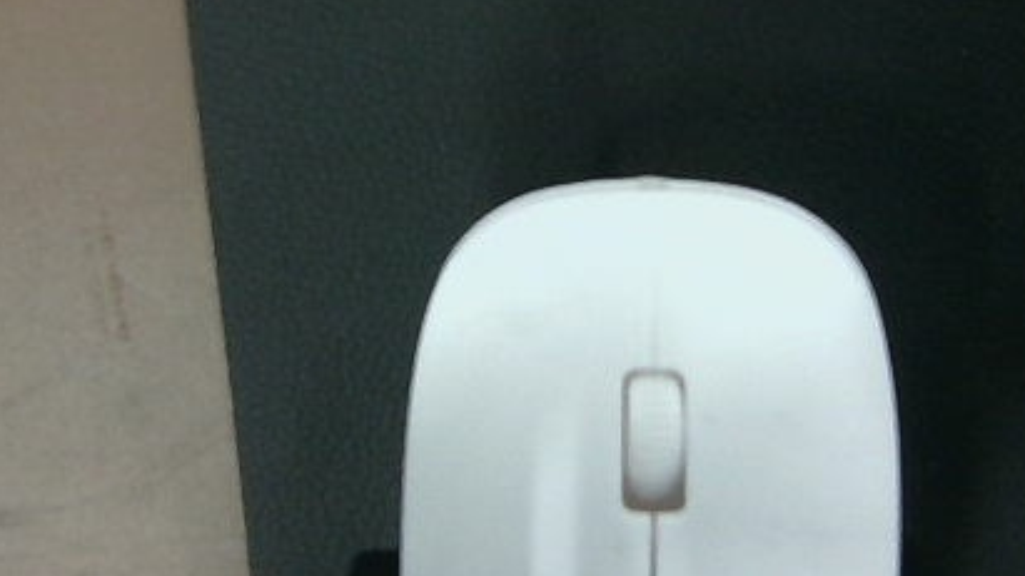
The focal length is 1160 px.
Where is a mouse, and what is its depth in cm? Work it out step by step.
Pixel: (652, 497)
Opposite edges: (405, 481), (899, 481)
Size in pixels = 899 - 405 = 494 px
Physical size ≈ 6.0 cm
Depth = focal length · physical size / size in pixels = 1160 · 6.0 / 494 = 14.1 cm
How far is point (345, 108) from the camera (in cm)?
16.8
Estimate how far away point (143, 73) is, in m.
0.17
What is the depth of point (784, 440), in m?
0.14
